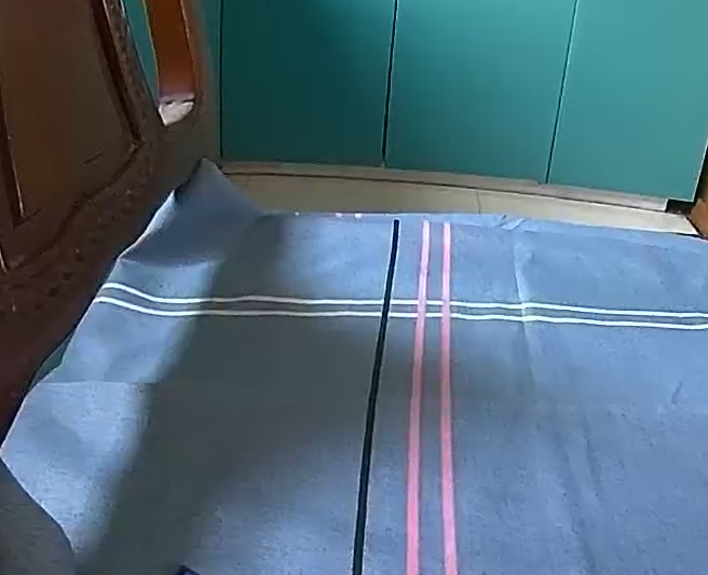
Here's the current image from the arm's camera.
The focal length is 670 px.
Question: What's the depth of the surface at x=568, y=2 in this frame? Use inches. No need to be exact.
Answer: Approximately 56 inches

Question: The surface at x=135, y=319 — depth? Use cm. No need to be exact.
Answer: Approximately 37 centimeters

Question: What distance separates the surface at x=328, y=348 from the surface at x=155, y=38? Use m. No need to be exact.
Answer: Approximately 0.25 meters

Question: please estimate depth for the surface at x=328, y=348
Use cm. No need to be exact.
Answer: Approximately 35 centimeters

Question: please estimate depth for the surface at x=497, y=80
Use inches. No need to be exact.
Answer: Approximately 60 inches

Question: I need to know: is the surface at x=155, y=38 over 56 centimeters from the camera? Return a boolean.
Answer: False

